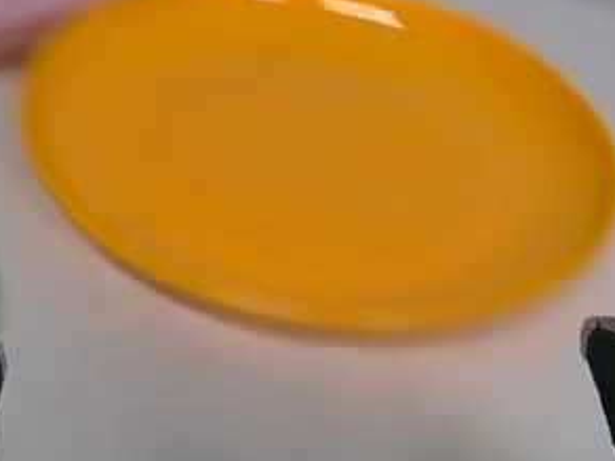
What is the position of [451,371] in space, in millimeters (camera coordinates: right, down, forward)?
(40, 40, 239)

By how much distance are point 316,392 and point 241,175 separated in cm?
9.5

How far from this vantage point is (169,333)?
232 mm

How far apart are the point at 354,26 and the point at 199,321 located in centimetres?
18.1

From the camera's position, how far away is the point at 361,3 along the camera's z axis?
371 millimetres

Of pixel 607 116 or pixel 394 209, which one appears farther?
pixel 607 116

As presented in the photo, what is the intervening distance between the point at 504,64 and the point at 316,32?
0.260 ft

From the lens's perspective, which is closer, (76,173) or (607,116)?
(76,173)

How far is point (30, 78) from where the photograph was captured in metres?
0.292

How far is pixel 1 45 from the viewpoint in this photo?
0.310 meters

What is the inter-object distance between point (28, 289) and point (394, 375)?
108mm

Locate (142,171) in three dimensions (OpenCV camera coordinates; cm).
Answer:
(-5.6, -2.0, 28.2)

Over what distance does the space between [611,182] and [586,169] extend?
0.035 feet

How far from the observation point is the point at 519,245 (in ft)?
0.913

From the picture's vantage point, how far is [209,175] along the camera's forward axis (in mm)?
287

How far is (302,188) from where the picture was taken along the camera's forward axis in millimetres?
292

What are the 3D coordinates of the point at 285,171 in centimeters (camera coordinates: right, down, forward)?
(-0.8, -2.0, 29.8)

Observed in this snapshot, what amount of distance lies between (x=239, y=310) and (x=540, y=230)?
0.108 m

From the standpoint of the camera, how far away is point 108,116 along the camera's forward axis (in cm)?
30.2

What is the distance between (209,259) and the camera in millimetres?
253
